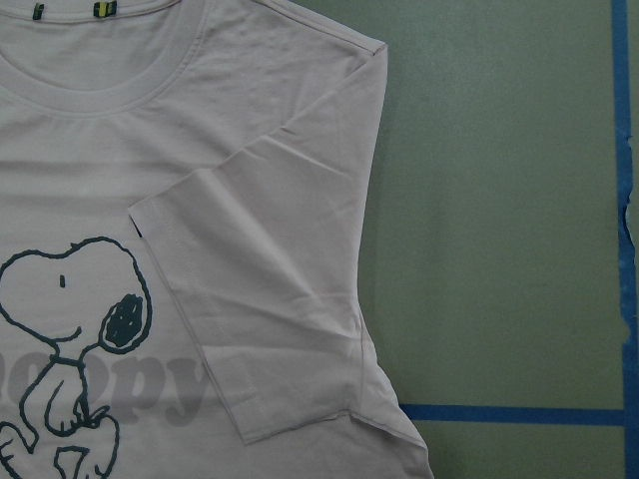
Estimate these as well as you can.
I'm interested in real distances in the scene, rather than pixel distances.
A straight line from point x=419, y=303 to point x=424, y=95 would be 13.9 centimetres long.
The image puts point x=419, y=303 at a depth of 29.9 centimetres.
The distance separating point x=604, y=203 and point x=400, y=224 is roughly 13.0 centimetres.
The camera's distance to point x=604, y=203 comes out to 29.5 centimetres.
The direct distance between point x=62, y=176 and point x=169, y=376 works out to 15.8 centimetres.
Point x=420, y=387 is at a depth of 29.4 centimetres.
